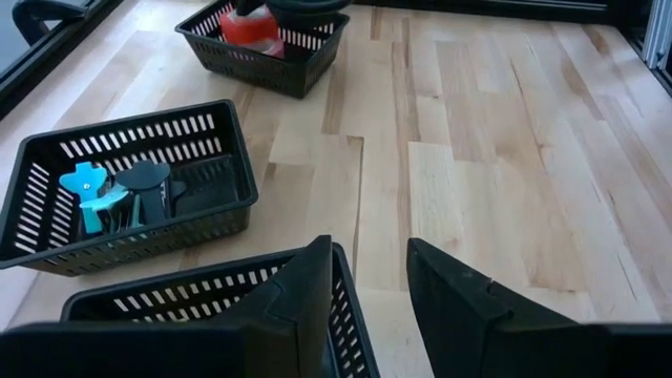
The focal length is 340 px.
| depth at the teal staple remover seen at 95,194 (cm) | 24.8 |
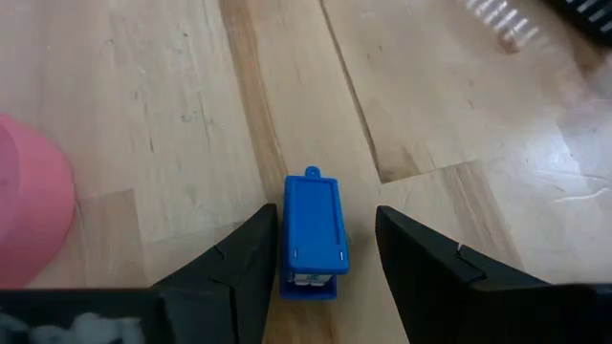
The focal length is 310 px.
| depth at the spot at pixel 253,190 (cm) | 10.8 |
